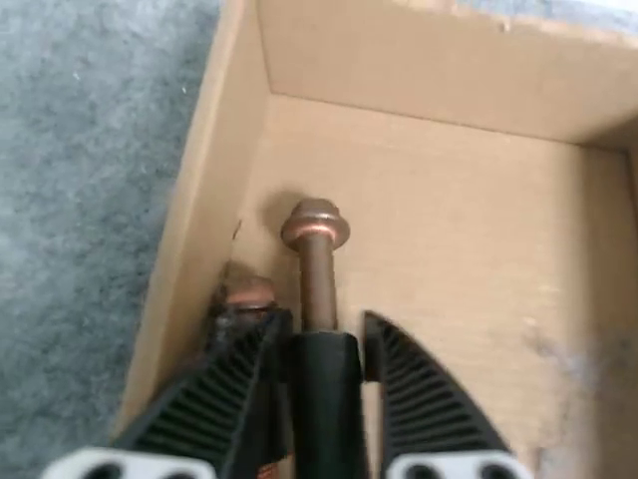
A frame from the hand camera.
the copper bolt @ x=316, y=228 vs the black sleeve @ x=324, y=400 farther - the copper bolt
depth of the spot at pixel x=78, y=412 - 12.6 centimeters
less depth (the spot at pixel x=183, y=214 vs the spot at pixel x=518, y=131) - the spot at pixel x=183, y=214
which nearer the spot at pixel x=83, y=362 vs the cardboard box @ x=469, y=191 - the spot at pixel x=83, y=362
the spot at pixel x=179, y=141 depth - 15.4 centimeters
